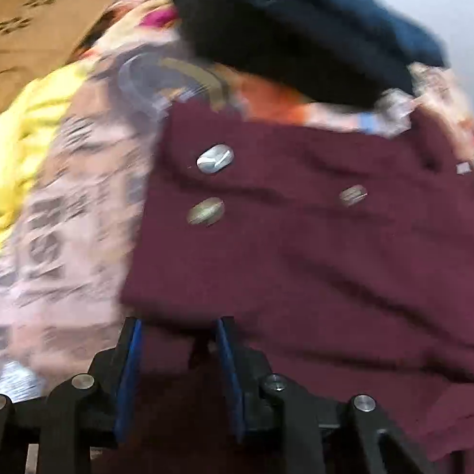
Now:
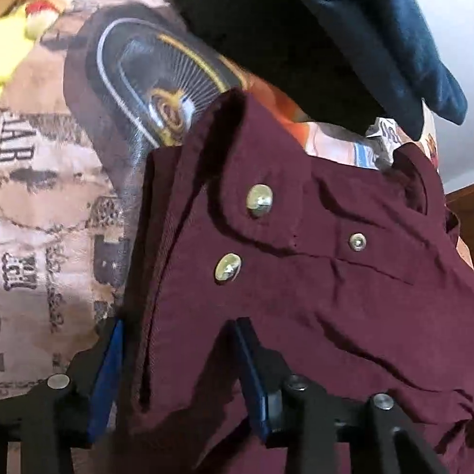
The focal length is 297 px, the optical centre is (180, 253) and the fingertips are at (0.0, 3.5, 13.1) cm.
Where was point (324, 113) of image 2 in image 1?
[329, 95]
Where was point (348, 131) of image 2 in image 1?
[355, 107]
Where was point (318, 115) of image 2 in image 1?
[322, 98]
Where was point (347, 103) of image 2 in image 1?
[339, 81]
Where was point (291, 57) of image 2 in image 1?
[275, 54]
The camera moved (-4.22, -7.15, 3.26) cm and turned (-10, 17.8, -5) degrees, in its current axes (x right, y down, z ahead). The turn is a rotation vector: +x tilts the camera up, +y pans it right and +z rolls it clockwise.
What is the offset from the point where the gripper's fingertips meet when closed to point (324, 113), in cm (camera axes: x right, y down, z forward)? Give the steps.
Match in image 1: (329, 95)
Lens distortion: too large to triangulate
Estimated depth: about 22.0 cm
Right of the camera: about 12.8 cm
Down from the camera: about -12.4 cm
Offset = (right, down, depth) - fingertips = (12.8, -12.4, 22.0) - (0.0, 3.5, 13.1) = (12.8, -15.9, 8.9) cm
Between the fingers? no
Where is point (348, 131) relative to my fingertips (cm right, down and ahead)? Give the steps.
Match in image 1: (355, 107)
Lens distortion: too large to triangulate
Estimated depth: about 23.7 cm
Right of the camera: about 16.3 cm
Down from the camera: about -11.8 cm
Offset = (right, down, depth) - fingertips = (16.3, -11.8, 23.7) - (0.0, 3.5, 13.1) = (16.3, -15.3, 10.6) cm
Between the fingers? no
